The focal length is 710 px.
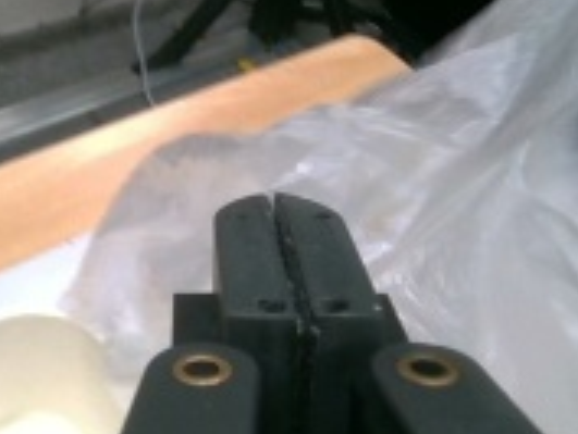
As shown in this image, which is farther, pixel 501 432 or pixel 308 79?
pixel 308 79

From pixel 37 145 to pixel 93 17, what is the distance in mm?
436

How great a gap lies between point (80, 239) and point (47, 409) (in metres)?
0.12

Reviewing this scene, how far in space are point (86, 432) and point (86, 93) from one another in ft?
3.81

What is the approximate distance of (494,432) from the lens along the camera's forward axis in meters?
0.07

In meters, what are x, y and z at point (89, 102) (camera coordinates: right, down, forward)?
(-0.403, -0.232, 1.395)

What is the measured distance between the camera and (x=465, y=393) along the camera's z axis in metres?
0.07

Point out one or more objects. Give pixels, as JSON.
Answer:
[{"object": "bag film", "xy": [553, 200]}]

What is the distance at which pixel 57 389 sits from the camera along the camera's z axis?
33.6cm

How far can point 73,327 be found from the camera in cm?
30.0

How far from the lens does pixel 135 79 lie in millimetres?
1472

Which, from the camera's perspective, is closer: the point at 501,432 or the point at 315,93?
the point at 501,432

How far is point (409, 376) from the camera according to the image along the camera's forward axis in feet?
0.24

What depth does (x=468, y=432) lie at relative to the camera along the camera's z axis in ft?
0.21

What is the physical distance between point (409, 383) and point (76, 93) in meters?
1.43

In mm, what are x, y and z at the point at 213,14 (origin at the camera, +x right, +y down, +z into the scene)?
(-163, -433, 1505)

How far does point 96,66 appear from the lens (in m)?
1.48

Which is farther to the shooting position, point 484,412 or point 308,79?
point 308,79
